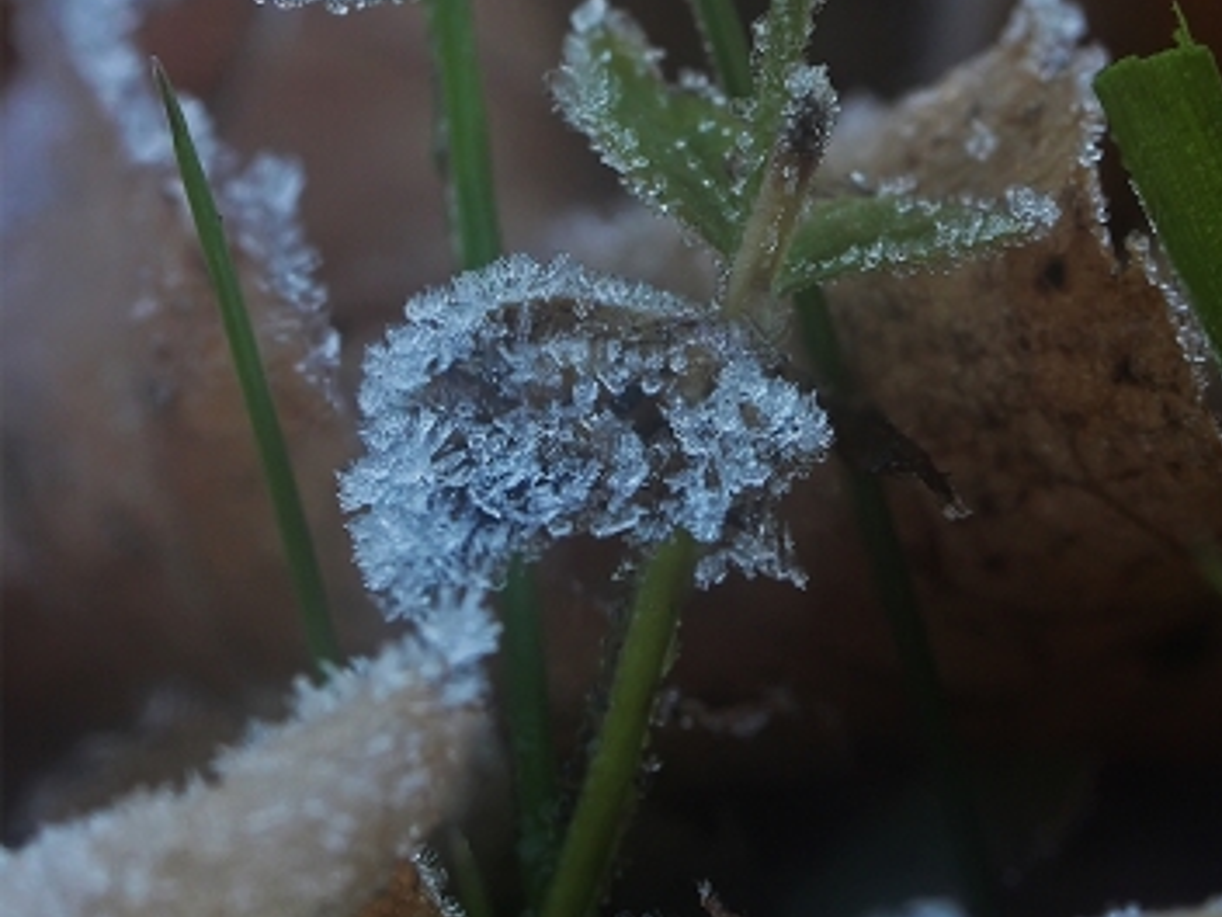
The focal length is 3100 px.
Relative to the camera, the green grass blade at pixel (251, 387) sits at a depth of 2.6 in.
